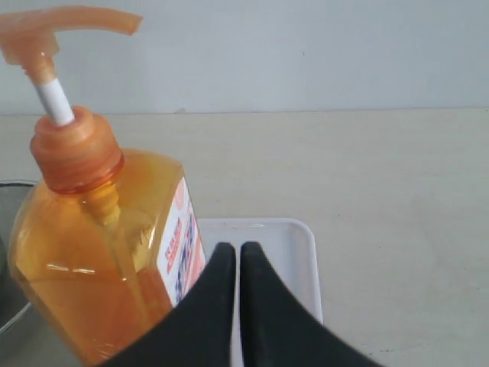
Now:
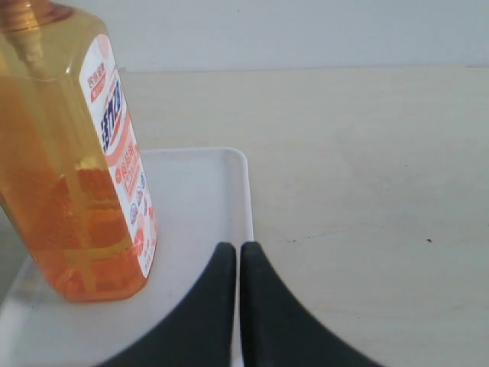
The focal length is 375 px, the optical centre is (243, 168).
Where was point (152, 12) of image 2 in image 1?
[213, 58]
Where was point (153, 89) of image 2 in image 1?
[212, 135]
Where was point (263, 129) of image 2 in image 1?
[330, 193]
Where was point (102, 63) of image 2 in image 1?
[178, 219]
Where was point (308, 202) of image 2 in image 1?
[385, 300]
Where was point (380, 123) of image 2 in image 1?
[464, 190]
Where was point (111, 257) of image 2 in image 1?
out of view
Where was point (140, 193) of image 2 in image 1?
hidden
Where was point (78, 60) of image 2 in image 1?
[156, 239]
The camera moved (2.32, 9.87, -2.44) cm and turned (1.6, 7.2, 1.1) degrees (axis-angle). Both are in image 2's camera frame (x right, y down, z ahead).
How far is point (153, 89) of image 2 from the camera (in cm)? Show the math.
Match in image 1: (212, 135)
Lens distortion: small
Without the rotation = (212, 135) rotated by (-1.6, -7.2, -1.1) degrees = (163, 146)
Parallax in y = 146 − 89 = 57 px
Pixels from centre = 146 − 168 = -22 px
Depth = (focal length × move down − pixels from centre × move ahead) ÷ parallax = (375 × 9.87 − (-22) × (-2.44)) ÷ 57 = (3701.25 − 53.68) ÷ 57 = 3647.57 ÷ 57 = 64.0 cm
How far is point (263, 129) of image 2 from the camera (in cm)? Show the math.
Match in image 1: (330, 193)
Lens distortion: small
Without the rotation = (330, 193) rotated by (-1.6, -7.2, -1.1) degrees = (282, 202)
Parallax in y = 202 − 129 = 73 px
Pixels from centre = 202 − 168 = 34 px
Depth = (focal length × move down − pixels from centre × move ahead) ÷ parallax = (375 × 9.87 − 34 × (-2.44)) ÷ 73 = (3701.25 − (-82.96)) ÷ 73 = 3784.21 ÷ 73 = 51.8 cm
